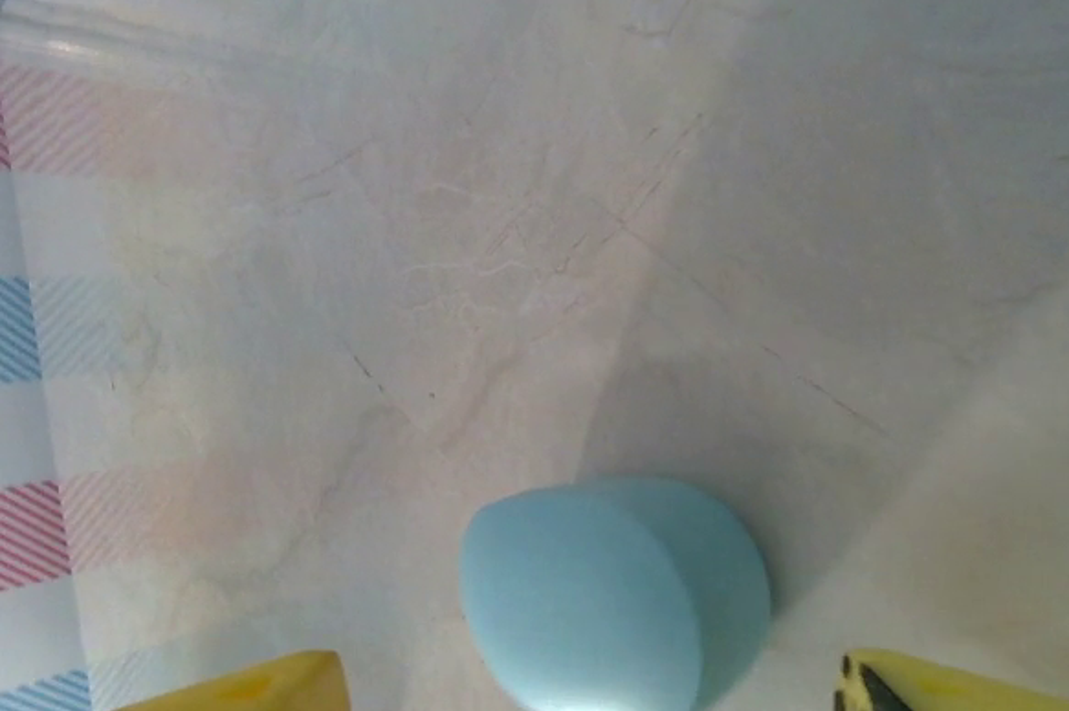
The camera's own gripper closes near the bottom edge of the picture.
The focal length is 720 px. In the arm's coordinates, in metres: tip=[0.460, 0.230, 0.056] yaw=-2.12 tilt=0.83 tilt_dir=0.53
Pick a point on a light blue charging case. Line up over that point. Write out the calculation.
Light blue charging case: pixel (615, 607)
Where the gripper would land: (667, 648)
Error right in the picture ≈ -0.009 m
Error up in the picture ≈ 0.004 m
Picture right, in the arm's axes = (cos(yaw), sin(yaw)) = (cos(-2.12), sin(-2.12)) = (-0.522, -0.853)
Picture up, in the arm's axes = (-sin(yaw), cos(yaw)) = (0.853, -0.522)
Move = error right * picture right + error up * picture up = -0.009 * (-0.522, -0.853) + 0.004 * (0.853, -0.522) = (0.008, 0.006) m
New position = tip + move = (0.460, 0.230) + (0.008, 0.006) = (0.468, 0.236) m
Length of the move = sqrt(0.008^2 + 0.006^2) = 0.010 m
Already lined up (within 0.02 m)? 0.010 < 0.02, so yes
